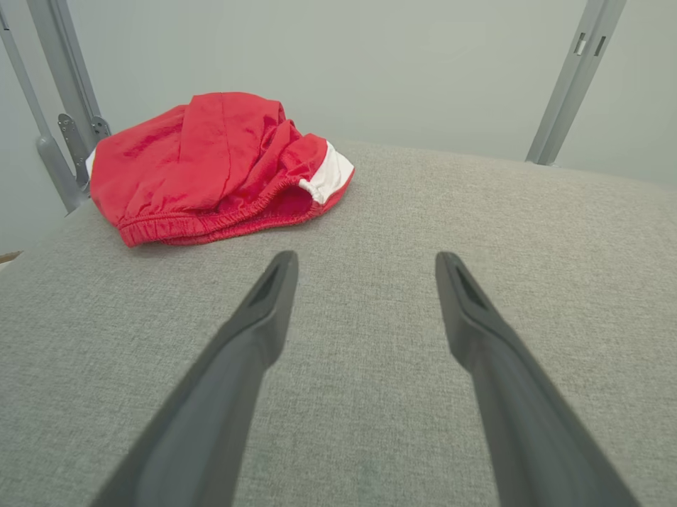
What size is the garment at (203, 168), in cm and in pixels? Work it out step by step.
True span ≈ 20.9 cm
Edge pixels: (91, 192), (327, 142)
Span in the image = √((327 − 91)² + (192 − 142)²) = 241 px
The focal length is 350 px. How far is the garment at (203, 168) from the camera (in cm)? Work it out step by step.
Depth = focal length × true span / span in the image = 350 × 20.9 / 241 = 30.4 cm
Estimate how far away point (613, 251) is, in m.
0.289
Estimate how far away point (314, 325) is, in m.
0.211
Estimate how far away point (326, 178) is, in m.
0.297
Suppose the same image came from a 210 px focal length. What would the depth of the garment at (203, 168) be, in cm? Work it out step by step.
Depth = focal length × true span / span in the image = 210 × 20.9 / 241 = 18.2 cm
